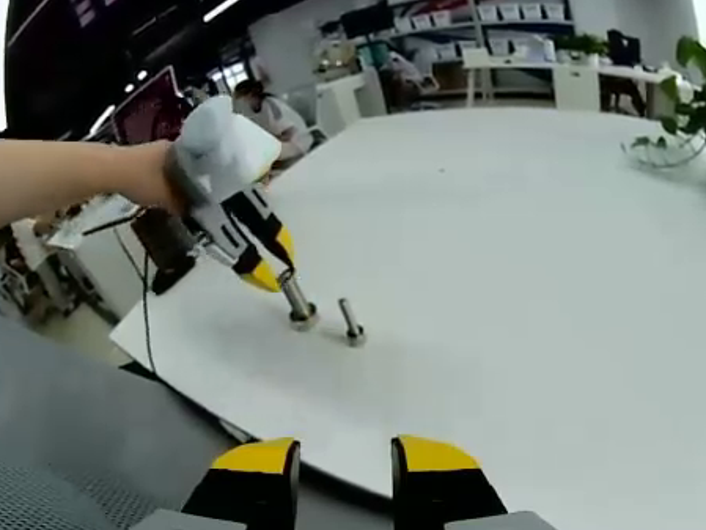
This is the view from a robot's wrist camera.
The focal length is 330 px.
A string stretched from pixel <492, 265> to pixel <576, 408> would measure 21 centimeters.
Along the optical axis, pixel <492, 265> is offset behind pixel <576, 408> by 17 centimeters.
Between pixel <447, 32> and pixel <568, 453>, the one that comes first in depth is pixel <568, 453>.
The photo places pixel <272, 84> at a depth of 453 centimeters.
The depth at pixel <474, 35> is 371 centimeters.
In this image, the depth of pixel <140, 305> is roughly 59 centimeters.
